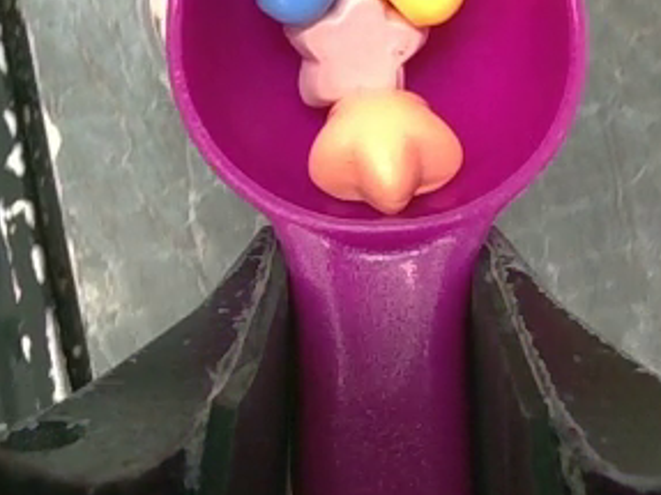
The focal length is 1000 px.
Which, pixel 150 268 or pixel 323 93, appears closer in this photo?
pixel 323 93

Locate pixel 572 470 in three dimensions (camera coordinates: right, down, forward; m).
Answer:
(0.015, 0.014, 0.063)

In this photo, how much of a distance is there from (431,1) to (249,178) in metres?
0.045

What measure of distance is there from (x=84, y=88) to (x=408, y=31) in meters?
0.191

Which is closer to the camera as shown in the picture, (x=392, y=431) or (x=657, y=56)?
(x=392, y=431)

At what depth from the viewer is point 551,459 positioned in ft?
0.229

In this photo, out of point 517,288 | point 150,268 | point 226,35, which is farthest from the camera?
point 150,268

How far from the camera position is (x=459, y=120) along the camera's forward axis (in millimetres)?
150

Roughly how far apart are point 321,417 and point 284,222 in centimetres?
2.4

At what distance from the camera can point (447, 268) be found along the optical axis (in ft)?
0.410

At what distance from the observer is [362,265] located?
0.124 meters

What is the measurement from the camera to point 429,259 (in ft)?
0.407

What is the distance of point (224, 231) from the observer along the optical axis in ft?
1.103

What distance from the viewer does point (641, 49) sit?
35.1 centimetres

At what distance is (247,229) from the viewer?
33.7 cm

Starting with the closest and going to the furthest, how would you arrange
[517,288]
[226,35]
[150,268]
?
[517,288] → [226,35] → [150,268]

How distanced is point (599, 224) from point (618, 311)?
0.033 metres

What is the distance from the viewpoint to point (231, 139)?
136mm

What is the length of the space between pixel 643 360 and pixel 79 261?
0.203 meters

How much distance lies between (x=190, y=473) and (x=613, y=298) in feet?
1.032

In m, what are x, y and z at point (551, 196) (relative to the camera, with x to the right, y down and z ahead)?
(0.079, -0.018, 0.352)

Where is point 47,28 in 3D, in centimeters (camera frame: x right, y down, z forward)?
(-9.0, -7.0, 31.8)

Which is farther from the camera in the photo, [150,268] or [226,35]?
[150,268]
